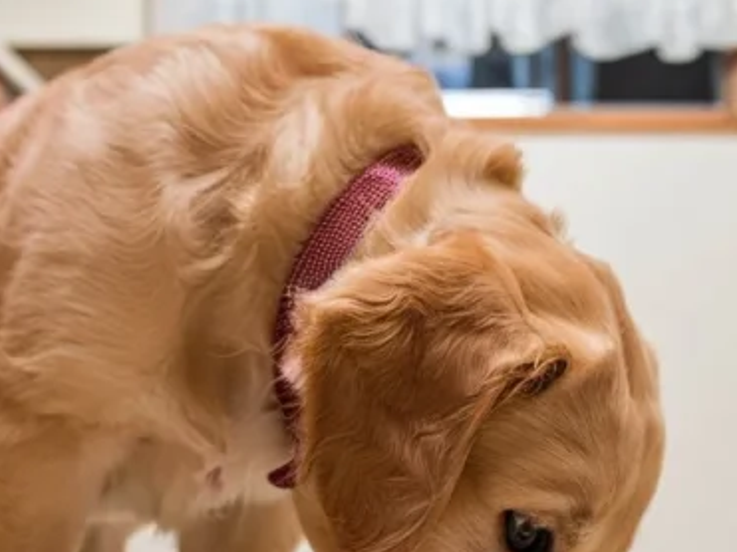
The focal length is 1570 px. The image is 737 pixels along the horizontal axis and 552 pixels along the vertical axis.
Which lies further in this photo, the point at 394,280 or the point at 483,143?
the point at 483,143

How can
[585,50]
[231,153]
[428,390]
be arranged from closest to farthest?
[428,390]
[231,153]
[585,50]

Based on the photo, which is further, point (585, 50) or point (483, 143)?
point (585, 50)

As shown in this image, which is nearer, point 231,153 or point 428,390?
point 428,390

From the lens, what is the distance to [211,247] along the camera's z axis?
1436 mm

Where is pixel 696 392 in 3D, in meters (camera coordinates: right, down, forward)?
(1.10, 0.39, 5.27)

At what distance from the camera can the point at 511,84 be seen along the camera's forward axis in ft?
18.1

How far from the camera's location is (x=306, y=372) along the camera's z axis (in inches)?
49.1

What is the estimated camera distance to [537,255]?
4.48 ft

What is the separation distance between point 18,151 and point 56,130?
5.6 inches

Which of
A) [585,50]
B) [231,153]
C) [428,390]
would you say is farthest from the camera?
[585,50]

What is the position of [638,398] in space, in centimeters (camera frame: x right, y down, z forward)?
(24, 11, 138)

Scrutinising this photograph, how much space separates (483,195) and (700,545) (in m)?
3.97

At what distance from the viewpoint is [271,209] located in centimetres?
144

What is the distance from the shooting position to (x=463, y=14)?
5300 mm

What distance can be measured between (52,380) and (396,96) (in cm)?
43

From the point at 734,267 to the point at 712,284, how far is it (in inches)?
3.7

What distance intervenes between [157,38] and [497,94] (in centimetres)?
394

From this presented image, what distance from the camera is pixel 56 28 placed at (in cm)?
535

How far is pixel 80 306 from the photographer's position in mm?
1428

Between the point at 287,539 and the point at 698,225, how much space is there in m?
3.83

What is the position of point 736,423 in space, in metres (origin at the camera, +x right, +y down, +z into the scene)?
(1.23, 0.50, 5.24)

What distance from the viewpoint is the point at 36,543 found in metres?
1.46
